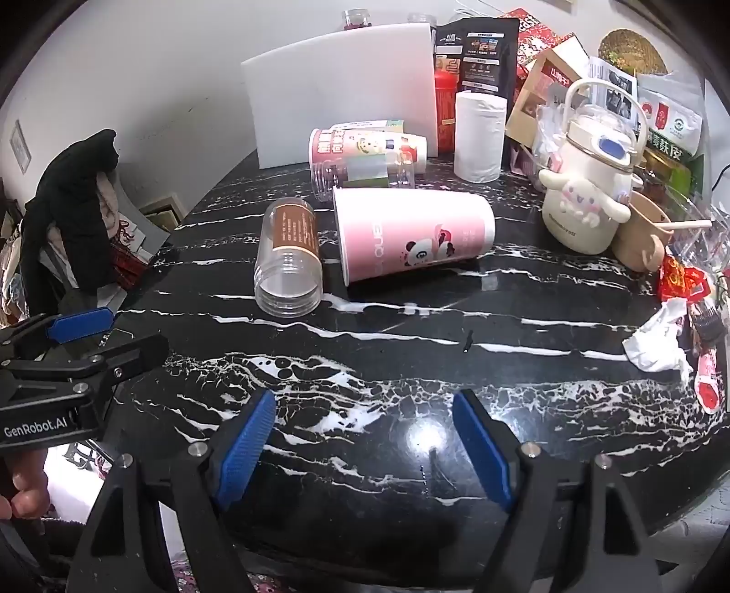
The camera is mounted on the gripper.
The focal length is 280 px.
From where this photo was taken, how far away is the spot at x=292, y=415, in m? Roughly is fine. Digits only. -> 0.20
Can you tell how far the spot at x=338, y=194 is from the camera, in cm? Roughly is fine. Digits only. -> 22
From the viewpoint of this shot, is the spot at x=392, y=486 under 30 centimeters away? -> yes
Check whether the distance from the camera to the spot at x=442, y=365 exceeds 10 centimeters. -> yes
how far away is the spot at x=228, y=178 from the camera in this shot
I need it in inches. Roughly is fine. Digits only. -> 20
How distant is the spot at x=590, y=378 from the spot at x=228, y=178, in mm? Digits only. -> 697
